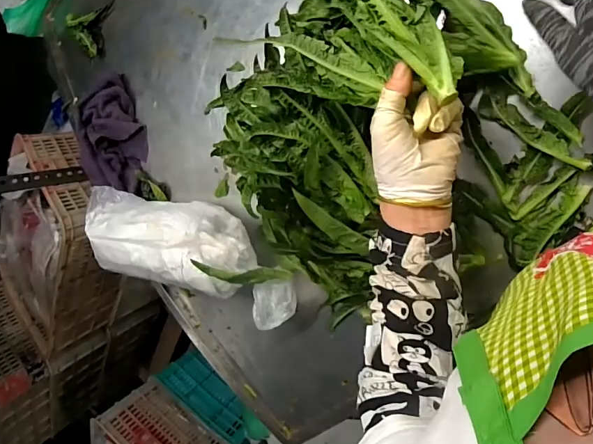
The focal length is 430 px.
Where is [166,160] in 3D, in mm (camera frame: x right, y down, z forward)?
(-219, -94, 677)

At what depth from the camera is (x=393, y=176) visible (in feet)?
1.111

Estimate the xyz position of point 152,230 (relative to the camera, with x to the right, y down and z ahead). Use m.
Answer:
(-0.217, 0.013, 0.607)

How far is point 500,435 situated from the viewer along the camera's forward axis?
0.625 ft

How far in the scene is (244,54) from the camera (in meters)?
0.573

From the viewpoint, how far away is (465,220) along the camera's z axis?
18.04 inches

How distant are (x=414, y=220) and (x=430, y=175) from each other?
40mm

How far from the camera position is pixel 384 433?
319 mm

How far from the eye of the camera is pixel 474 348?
277 mm

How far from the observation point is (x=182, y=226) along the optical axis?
0.580 m

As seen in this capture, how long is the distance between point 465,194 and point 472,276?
99mm

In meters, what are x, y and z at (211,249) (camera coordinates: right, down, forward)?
(-0.110, 0.033, 0.535)

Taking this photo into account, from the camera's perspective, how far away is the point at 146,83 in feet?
2.215

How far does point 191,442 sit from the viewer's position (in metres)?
1.297
